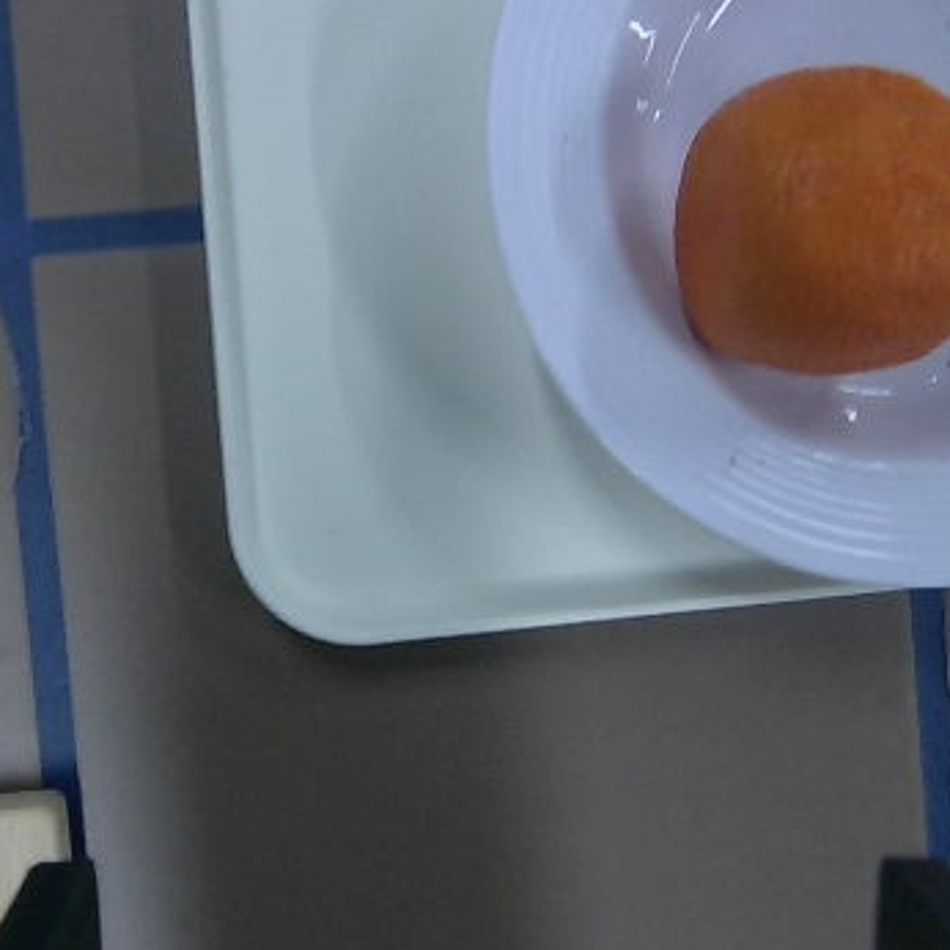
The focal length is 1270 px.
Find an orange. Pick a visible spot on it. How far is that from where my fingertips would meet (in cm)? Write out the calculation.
Where the fingertips would meet: pixel (476, 894), depth: about 16.0 cm
Orange: pixel (844, 201), depth: about 26.1 cm
Forward = object depth - fingertip depth = 26.1 - 16.0 = 10.1 cm
Right of the fingertips: about 8.3 cm
Down from the fingertips: about -10.6 cm
Total distance = sqrt(forward^2 + right^2 + down^2) = sqrt(10.1^2 + 8.3^2 + (-10.6)^2) = 16.8 cm
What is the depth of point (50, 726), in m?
0.326
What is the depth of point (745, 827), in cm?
33.5
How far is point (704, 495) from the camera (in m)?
0.301
